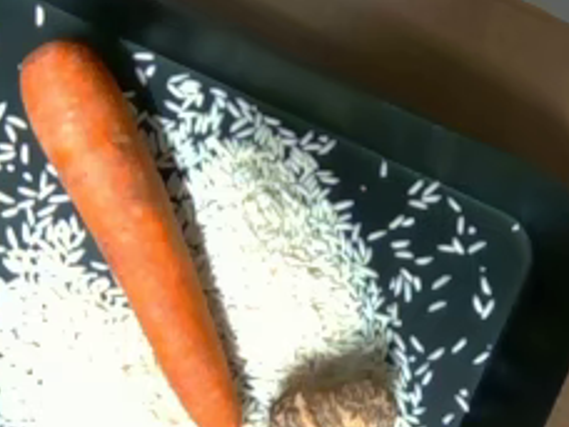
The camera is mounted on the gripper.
Let's figure out how wide the carrot at pixel <76, 106> is.
To grasp the carrot at pixel <76, 106>, the gripper must open about 2.3 centimetres.
How long is the carrot at pixel <76, 106> at its longest point?
The true length of the carrot at pixel <76, 106>, not its pixel size, is 12.6 centimetres.
The carrot at pixel <76, 106> — depth?
The carrot at pixel <76, 106> lies at roughly 23.9 centimetres from the camera.
